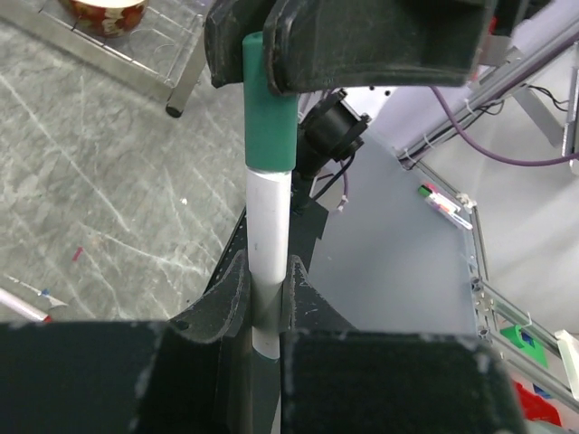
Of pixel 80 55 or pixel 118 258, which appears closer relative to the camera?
pixel 118 258

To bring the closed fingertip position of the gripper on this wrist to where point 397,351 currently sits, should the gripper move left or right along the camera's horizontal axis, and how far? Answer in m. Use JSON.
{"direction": "right", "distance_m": 0.016}

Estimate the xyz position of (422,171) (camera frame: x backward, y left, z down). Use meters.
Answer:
(-0.879, -0.333, -0.119)

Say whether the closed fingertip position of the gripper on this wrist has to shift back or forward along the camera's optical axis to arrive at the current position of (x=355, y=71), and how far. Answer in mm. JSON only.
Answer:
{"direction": "back", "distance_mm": 71}

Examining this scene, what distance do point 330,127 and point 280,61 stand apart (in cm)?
43.3

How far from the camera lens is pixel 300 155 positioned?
0.551 m

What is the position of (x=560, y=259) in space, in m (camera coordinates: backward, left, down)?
(-1.081, -0.841, 0.123)

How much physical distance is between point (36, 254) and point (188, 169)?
204 mm

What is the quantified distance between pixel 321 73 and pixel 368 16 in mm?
21

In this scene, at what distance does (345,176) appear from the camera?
656mm

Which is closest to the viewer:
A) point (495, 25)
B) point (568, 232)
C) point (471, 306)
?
point (495, 25)

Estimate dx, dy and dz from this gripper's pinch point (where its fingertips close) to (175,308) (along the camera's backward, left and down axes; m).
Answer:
(-0.221, 0.113, 0.076)

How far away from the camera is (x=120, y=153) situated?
1.393ft

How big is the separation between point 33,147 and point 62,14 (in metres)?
0.215

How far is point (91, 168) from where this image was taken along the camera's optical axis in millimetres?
394

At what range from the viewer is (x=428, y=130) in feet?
2.599

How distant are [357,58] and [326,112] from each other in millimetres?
412

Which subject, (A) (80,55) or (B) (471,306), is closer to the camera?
(A) (80,55)

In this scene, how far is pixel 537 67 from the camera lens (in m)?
0.633

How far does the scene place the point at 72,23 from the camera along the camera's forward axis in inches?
17.49

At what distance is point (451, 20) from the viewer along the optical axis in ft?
0.338

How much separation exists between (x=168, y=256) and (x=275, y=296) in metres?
0.326

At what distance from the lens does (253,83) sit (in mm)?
76

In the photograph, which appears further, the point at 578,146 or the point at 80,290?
the point at 578,146

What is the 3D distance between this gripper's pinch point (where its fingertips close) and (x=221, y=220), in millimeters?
322

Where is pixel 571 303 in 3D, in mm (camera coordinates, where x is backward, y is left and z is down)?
(-1217, -984, 292)

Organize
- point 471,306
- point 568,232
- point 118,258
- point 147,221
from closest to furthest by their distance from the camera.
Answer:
point 118,258
point 147,221
point 471,306
point 568,232
